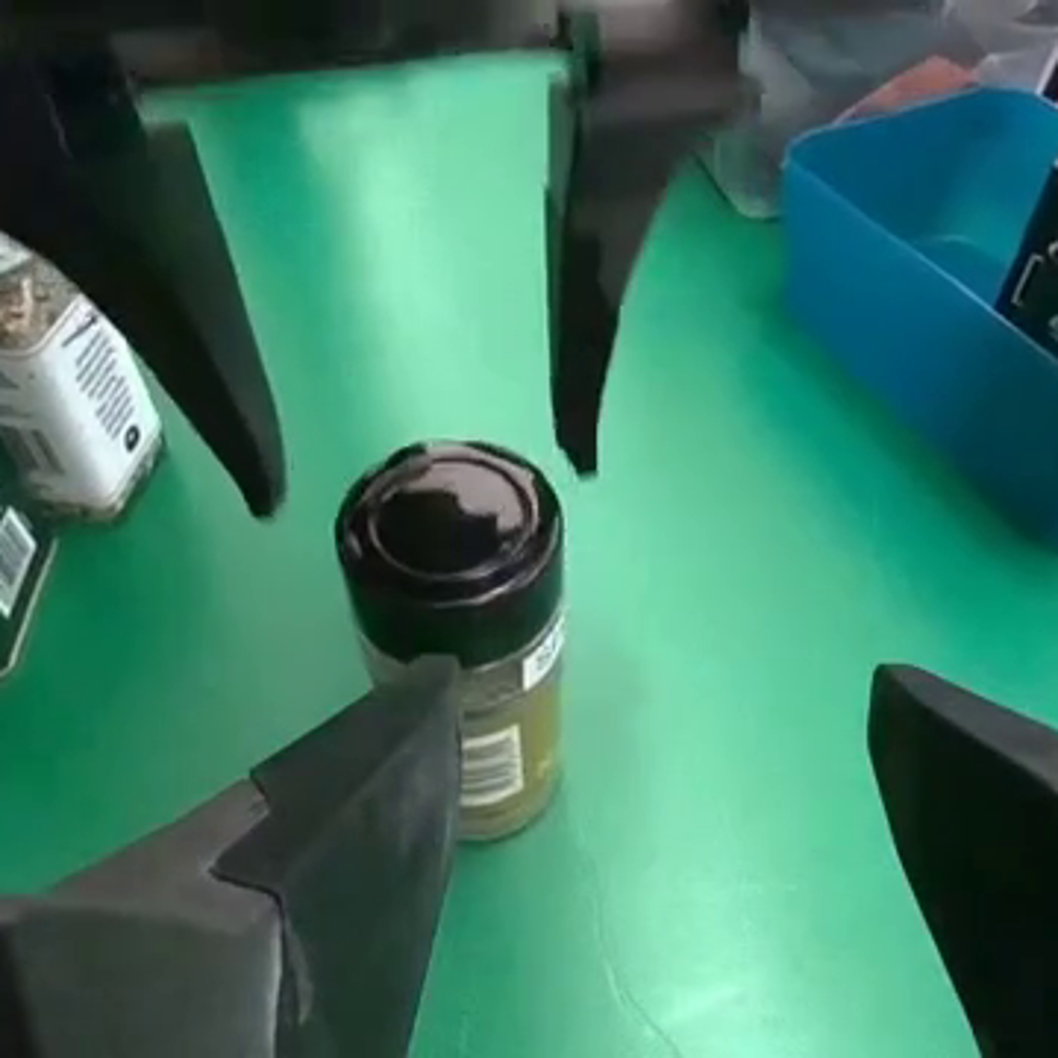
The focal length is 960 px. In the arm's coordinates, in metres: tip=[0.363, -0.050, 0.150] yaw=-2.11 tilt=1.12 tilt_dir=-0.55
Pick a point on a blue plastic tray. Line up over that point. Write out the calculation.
Blue plastic tray: at (1015, 357)
Spot straight below the gripper: below the image
Gap right in the image ≈ 0.126 m
Gap up in the image ≈ 0.184 m
Image right, in the arm's axes = (cos(yaw), sin(yaw)) = (cos(-2.11), sin(-2.11)) = (-0.513, -0.858)
Image up, in the arm's axes = (-sin(yaw), cos(yaw)) = (0.858, -0.513)
Move = gap right × image right + gap up × image up = 0.126 × (-0.513, -0.858) + 0.184 × (0.858, -0.513) = (0.093, -0.203) m
Target = tip + move = (0.363, -0.050) + (0.093, -0.203) = (0.456, -0.253) m
Distance to move = √(0.093² + (-0.203)²) = 0.223 m
Lined up to begin with (within 0.02 m)? 0.223 ≥ 0.02, so no
